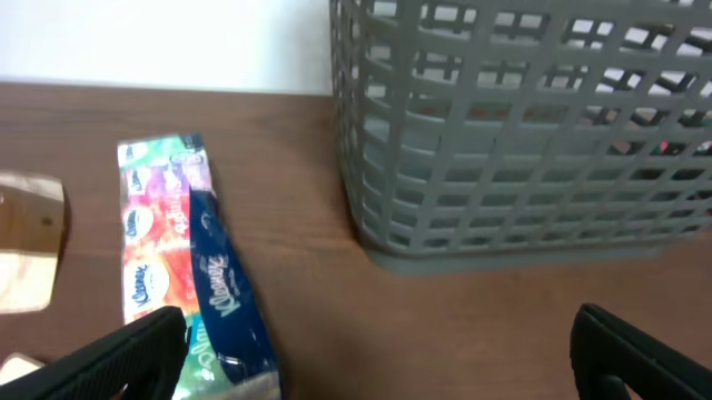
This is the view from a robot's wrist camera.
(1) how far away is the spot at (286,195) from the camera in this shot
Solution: about 387 millimetres
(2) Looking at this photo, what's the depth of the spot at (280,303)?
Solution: about 283 millimetres
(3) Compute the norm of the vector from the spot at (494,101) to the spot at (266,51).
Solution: about 436 millimetres
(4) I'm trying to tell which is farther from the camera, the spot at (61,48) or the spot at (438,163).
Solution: the spot at (61,48)
